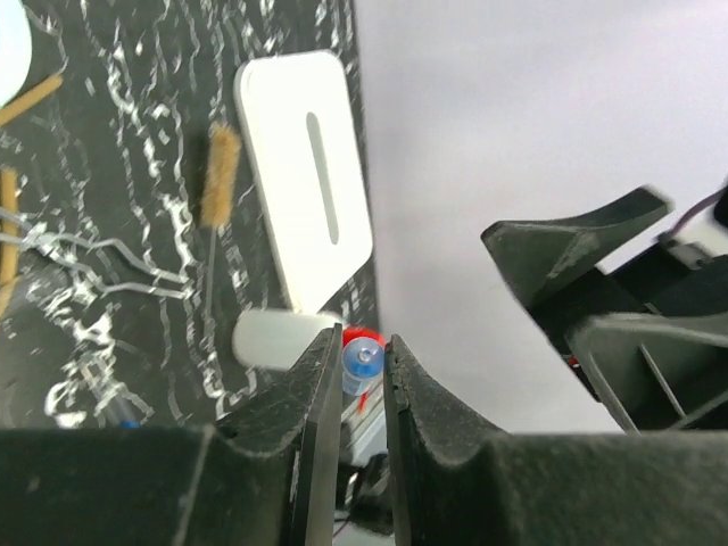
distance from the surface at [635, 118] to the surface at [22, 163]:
26.3 in
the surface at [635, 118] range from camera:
25.0 in
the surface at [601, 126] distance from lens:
25.7 in
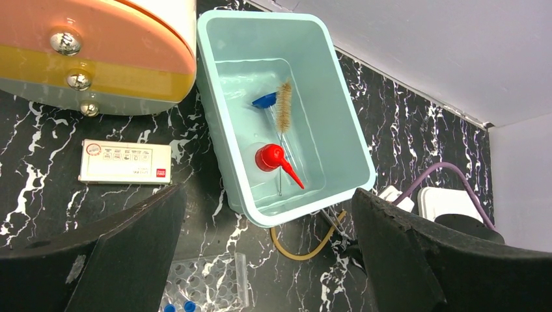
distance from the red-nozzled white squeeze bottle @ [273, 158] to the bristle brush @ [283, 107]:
6.2 in
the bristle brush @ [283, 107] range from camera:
19.0 in
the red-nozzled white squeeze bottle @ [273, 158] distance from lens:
13.9 in
